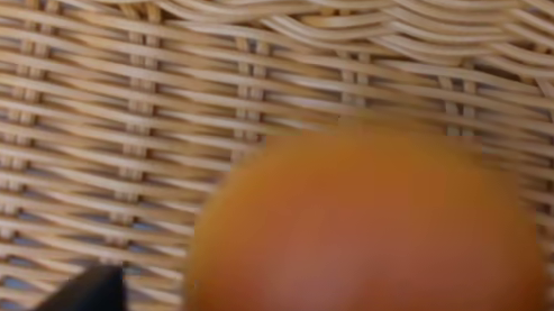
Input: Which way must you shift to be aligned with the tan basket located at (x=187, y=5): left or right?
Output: left
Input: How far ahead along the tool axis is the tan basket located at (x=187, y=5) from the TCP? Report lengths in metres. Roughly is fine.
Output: 0.05 m
